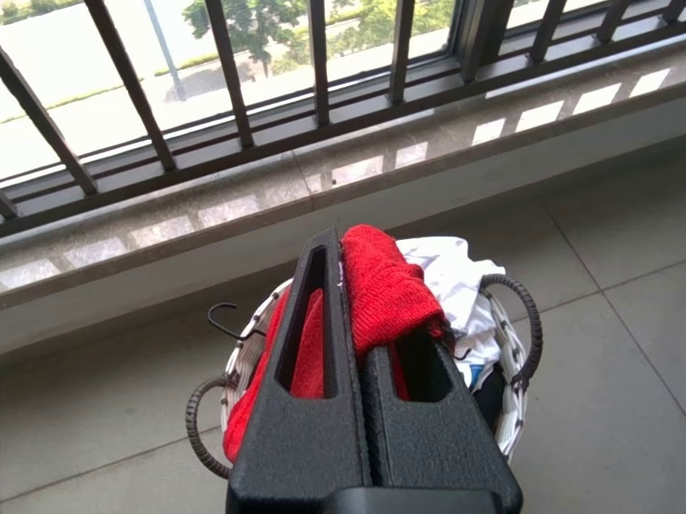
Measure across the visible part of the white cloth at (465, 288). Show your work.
Actual span ≈ 16.6 cm
Endpoints: (440, 236), (499, 357)
Span in the image = √((499 - 440)² + (357 - 236)²) = 135 px
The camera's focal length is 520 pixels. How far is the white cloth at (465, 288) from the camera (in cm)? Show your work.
Depth = focal length · actual span / span in the image = 520 · 16.6 / 135 = 63.9 cm
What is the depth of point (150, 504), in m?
0.886
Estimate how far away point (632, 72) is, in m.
0.888
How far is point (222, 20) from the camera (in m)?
0.623
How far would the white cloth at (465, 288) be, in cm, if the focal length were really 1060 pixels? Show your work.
Depth = focal length · actual span / span in the image = 1060 · 16.6 / 135 = 130.3 cm
